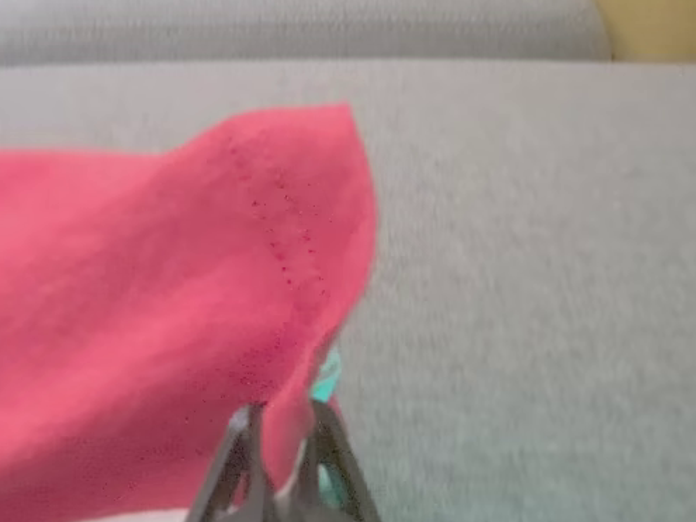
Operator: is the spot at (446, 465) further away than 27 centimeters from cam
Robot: Nope
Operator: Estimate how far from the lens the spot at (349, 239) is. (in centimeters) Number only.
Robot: 11.1
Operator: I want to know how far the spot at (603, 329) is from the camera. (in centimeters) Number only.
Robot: 18.9
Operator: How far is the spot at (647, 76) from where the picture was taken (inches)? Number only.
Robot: 14.3
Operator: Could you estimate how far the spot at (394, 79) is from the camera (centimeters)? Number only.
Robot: 33.9
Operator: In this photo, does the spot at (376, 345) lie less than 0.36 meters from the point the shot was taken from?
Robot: Yep
